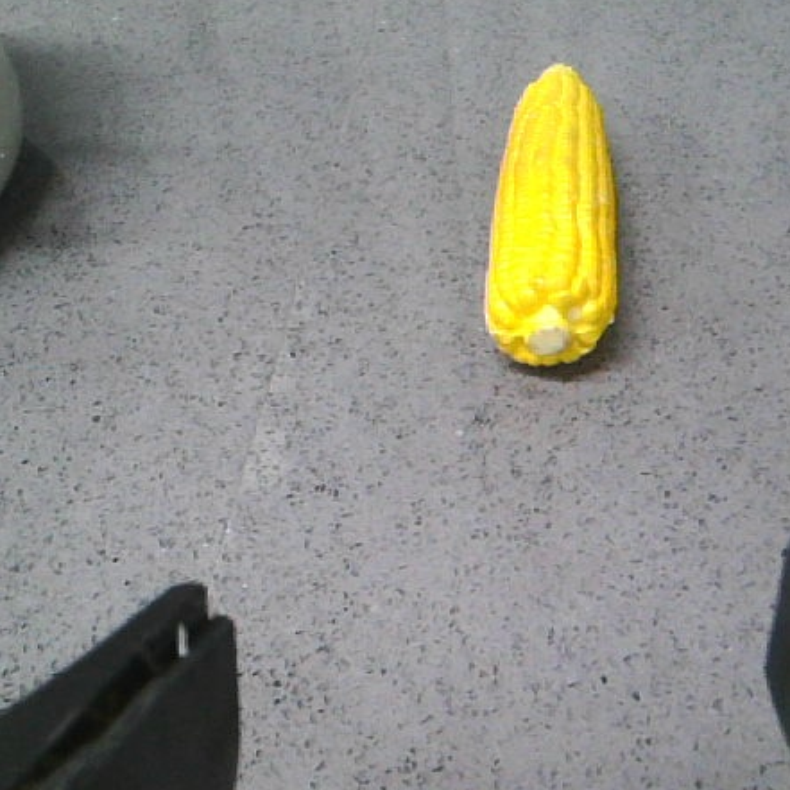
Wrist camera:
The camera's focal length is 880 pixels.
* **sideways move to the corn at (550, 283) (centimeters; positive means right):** +2.0
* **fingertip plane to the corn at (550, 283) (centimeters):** 20.5
